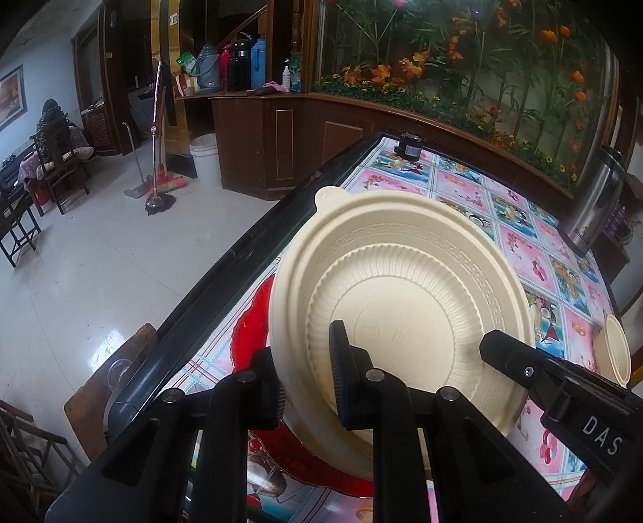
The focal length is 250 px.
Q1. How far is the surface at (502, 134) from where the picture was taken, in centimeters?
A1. ~86.5 cm

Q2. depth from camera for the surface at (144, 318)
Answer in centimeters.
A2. ~98.3 cm

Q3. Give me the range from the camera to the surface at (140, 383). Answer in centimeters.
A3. ~16.2 cm

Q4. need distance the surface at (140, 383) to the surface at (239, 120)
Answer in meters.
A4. ~1.513 m

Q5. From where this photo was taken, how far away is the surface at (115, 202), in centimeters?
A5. ~164.7 cm

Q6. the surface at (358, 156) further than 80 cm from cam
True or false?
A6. false

